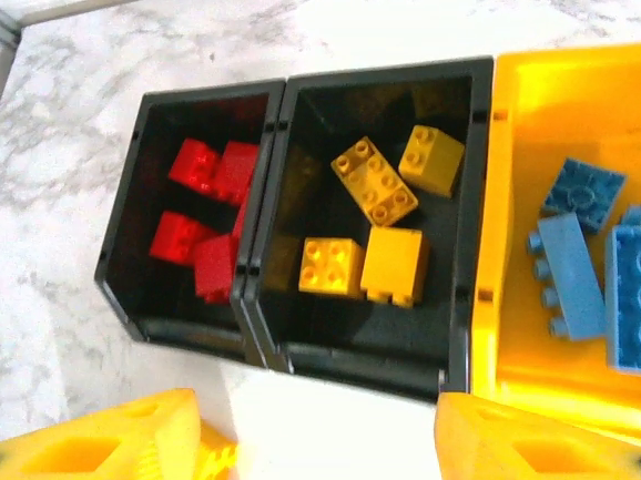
the black bin located at [120, 266] camera range	30 cm
Euclidean pixel [146, 435]–the black bin located at [120, 266]	26 cm
the yellow bin located at [548, 103] observed depth	24 cm
true distance the yellow bin located at [548, 103] to pixel [116, 276]	29 cm
farther one between pixel [82, 165] and pixel [572, 272]	pixel [82, 165]
farther target (pixel [116, 276], pixel [146, 435])	pixel [116, 276]
